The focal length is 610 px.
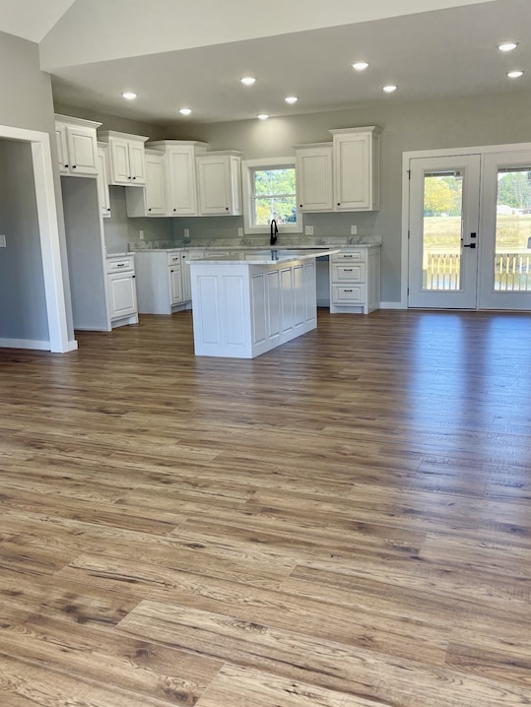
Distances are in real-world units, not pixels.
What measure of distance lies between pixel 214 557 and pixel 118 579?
36 cm

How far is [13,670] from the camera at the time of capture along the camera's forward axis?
1783mm

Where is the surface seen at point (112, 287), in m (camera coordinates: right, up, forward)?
(-1.94, 0.85, 7.70)

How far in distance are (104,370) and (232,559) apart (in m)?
3.49

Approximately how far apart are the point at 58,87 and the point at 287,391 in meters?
4.49

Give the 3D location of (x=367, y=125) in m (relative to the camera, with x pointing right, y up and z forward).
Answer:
(1.41, 3.15, 8.21)

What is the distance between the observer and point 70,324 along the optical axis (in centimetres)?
645

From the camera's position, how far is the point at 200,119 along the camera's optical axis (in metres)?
8.93

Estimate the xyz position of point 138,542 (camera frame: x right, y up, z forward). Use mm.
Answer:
(-512, -759, 2479)

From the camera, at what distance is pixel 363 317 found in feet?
26.3

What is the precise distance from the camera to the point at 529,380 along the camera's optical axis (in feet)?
15.3

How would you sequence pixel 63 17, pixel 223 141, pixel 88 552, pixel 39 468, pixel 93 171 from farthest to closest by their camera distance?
pixel 223 141 → pixel 93 171 → pixel 63 17 → pixel 39 468 → pixel 88 552

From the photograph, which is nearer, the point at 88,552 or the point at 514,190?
the point at 88,552

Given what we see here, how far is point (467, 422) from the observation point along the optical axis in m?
3.75

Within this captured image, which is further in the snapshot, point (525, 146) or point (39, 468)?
point (525, 146)

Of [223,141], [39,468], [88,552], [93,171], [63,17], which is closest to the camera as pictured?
[88,552]

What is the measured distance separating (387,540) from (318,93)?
6.20 m

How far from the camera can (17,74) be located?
5.57 meters

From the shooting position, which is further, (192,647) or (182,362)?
(182,362)

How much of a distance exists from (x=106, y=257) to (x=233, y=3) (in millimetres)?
3533

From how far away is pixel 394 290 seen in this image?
8.73 meters

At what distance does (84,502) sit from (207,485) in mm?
575

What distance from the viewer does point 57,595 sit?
2.14m
